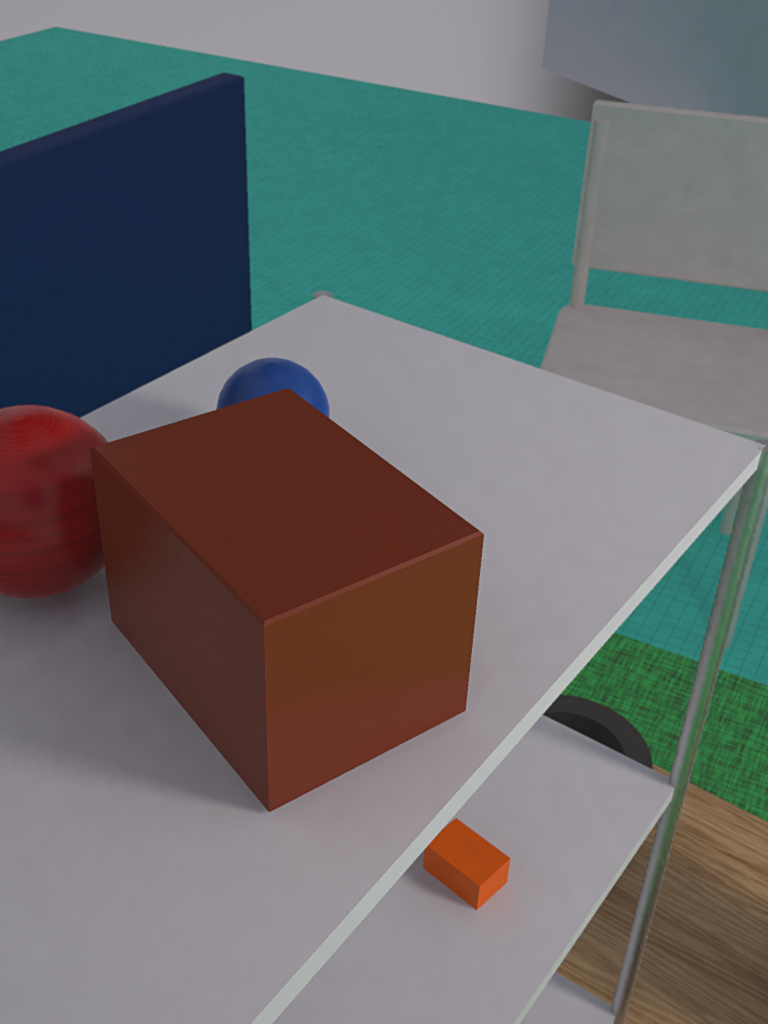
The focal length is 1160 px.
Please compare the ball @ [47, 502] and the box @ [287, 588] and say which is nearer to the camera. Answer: the box
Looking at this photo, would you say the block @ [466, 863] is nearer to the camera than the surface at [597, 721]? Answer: yes
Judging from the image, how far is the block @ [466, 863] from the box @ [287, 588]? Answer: 26.3 cm
